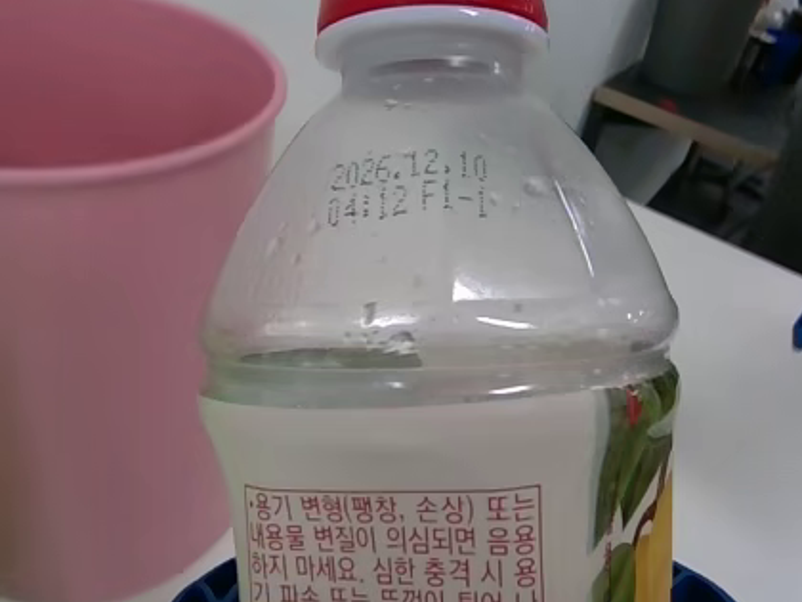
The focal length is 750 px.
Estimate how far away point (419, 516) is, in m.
0.089
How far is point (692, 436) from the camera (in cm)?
49.7
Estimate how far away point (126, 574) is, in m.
0.331
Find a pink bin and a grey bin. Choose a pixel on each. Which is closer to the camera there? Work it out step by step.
Pink bin: at (128, 471), depth: about 28.8 cm
Grey bin: at (707, 4), depth: about 129.7 cm
Comparison: 28.8 < 129.7
Closer to the camera: pink bin
